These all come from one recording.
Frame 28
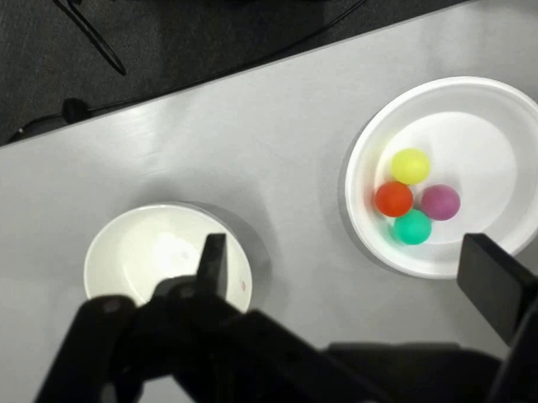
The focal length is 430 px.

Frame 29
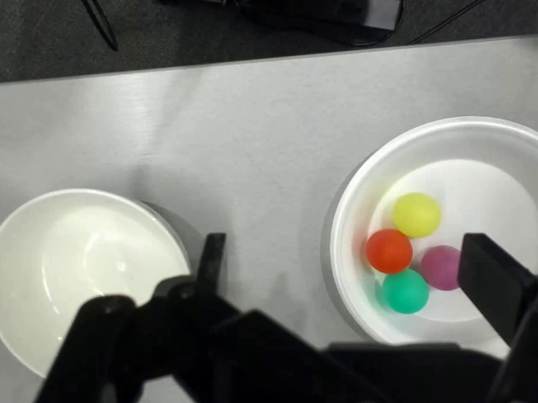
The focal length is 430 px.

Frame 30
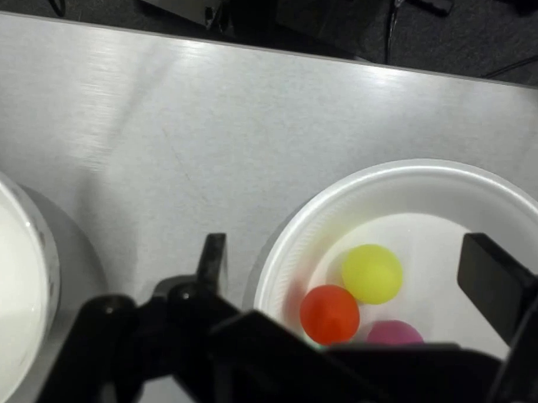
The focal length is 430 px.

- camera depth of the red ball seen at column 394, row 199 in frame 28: 0.45 metres
